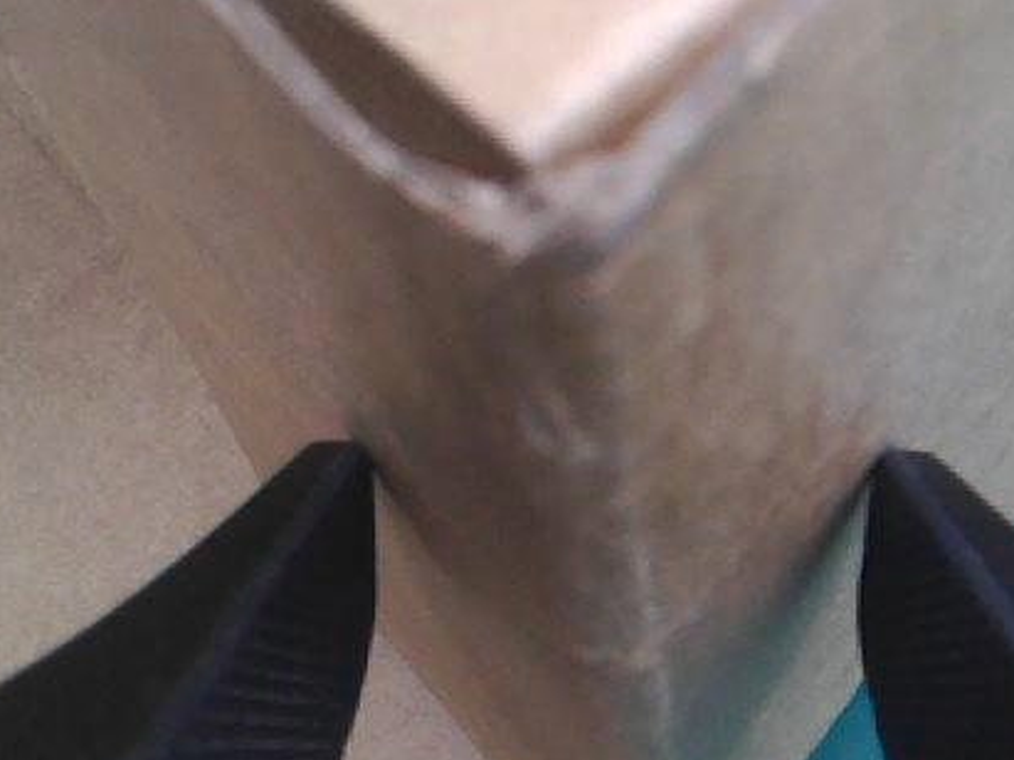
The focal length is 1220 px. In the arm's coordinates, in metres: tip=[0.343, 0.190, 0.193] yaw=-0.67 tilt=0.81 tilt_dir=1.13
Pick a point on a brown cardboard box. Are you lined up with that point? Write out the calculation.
Brown cardboard box: pixel (645, 97)
Going straight down, the gripper lands at: (620, 532)
Offset right in the image ≈ 0.017 m
Offset up in the image ≈ 0.009 m
Image right, in the arm's axes = (cos(yaw), sin(yaw)) = (cos(-0.67), sin(-0.67)) = (0.784, -0.621)
Image up, in the arm's axes = (-sin(yaw), cos(yaw)) = (0.621, 0.784)
Move = offset right · image right + offset up · image up = 0.017 · (0.784, -0.621) + 0.009 · (0.621, 0.784) = (0.019, -0.004) m
New position = tip + move = (0.343, 0.190) + (0.019, -0.004) = (0.362, 0.186) m
Distance to move = √(0.019² + (-0.004)²) = 0.019 m
Lined up (within 0.02 m)? 0.019 < 0.02, so yes
